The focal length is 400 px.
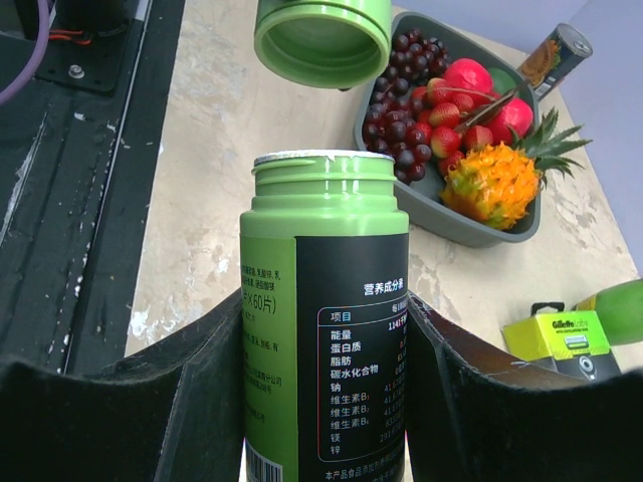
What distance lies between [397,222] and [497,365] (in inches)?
1.66

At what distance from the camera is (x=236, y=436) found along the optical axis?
11.1 cm

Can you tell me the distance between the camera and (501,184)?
0.429m

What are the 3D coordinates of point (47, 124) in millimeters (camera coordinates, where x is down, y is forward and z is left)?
(-116, 369, 266)

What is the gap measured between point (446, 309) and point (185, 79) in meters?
0.401

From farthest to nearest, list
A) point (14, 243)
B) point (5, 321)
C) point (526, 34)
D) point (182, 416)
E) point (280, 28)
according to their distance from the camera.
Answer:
point (526, 34) > point (14, 243) > point (5, 321) > point (280, 28) > point (182, 416)

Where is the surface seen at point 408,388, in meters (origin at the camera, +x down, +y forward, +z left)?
(0.043, 0.119, -0.024)

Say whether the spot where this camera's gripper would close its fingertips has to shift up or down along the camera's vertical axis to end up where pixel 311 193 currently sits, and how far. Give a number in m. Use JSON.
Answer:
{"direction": "up", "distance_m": 0.031}

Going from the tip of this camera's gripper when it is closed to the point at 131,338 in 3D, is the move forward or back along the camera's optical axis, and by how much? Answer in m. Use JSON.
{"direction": "forward", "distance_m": 0.171}

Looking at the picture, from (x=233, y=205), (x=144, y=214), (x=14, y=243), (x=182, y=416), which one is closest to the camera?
(x=182, y=416)

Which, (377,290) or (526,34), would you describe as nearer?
(377,290)

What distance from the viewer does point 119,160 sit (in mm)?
387

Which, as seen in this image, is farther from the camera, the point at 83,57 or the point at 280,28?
the point at 83,57

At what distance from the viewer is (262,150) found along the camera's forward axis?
1.482 feet

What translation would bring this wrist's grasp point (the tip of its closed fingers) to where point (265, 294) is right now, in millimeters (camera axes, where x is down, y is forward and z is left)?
(-6, -50, 15)

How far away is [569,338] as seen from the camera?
42.4cm

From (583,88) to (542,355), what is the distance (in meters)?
0.590

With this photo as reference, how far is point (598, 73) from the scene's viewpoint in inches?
28.16

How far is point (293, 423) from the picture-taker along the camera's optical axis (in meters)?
0.099

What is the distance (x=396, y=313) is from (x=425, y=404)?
0.94 inches

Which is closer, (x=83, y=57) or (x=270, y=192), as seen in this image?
(x=270, y=192)

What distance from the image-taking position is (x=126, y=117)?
410 millimetres

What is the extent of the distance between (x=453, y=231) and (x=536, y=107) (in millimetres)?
289

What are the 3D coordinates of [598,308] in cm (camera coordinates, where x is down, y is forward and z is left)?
(7.5, 47.3, -32.5)

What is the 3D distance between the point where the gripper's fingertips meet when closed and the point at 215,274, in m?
0.244

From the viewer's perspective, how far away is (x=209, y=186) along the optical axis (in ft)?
1.339

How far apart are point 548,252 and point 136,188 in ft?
1.734
